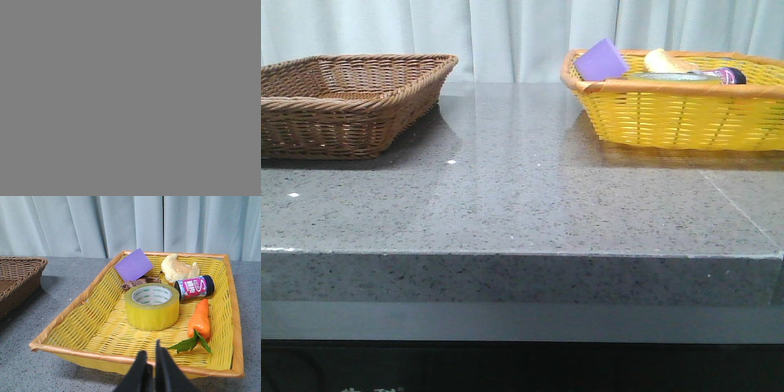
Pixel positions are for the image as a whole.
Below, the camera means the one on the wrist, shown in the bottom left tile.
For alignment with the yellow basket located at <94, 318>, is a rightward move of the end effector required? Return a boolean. False
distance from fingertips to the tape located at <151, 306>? 31.2 cm.
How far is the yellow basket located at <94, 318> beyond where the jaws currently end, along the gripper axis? 32.3 cm.
